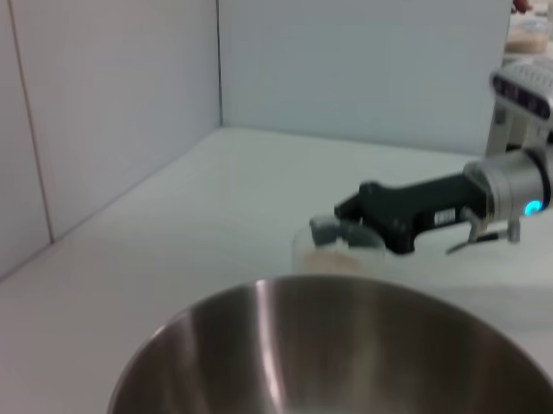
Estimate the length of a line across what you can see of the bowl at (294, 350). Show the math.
Real size ≈ 21.1 cm
Opposite edges: (138, 351), (521, 351)
Size in pixels = 521 - 138 = 383 px
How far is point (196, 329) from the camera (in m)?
0.360
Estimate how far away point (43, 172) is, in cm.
56.5
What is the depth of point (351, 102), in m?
0.854
